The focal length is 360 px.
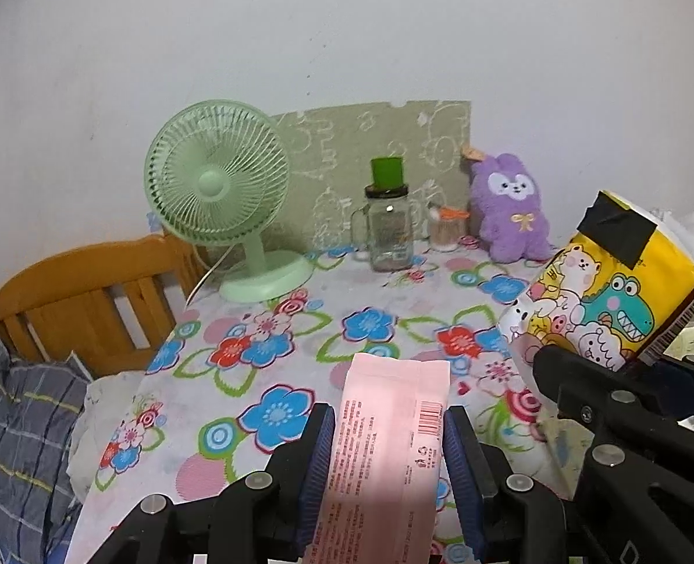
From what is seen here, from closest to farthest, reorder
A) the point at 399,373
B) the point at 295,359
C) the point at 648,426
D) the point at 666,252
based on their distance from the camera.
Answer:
1. the point at 648,426
2. the point at 666,252
3. the point at 399,373
4. the point at 295,359

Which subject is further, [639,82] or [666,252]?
[639,82]

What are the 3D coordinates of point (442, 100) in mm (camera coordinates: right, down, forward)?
(173, -352, 608)

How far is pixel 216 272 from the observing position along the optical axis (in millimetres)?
725

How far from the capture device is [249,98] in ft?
1.979

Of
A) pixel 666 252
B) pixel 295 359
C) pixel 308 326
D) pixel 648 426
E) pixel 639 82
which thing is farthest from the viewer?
pixel 639 82

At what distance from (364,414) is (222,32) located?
719 mm

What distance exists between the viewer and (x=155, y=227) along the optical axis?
0.694 metres

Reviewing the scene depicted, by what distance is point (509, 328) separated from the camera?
0.129m

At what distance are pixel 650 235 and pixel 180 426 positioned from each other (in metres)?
0.424

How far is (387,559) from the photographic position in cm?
8.1

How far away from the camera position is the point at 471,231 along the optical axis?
71.7cm

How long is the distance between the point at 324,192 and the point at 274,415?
465 millimetres

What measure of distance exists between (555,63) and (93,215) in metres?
1.057

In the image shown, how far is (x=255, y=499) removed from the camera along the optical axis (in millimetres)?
66

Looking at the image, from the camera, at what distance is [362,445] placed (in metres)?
0.109

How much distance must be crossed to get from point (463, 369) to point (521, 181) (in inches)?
16.24

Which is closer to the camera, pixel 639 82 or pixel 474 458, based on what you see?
pixel 474 458

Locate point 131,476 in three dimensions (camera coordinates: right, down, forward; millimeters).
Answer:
(-235, 193, 286)

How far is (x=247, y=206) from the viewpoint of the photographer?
0.480 m

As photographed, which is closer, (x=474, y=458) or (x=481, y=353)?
(x=474, y=458)

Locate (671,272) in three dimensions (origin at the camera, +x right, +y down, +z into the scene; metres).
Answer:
(0.092, -0.006, 0.071)

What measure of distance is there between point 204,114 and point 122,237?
45.4 centimetres
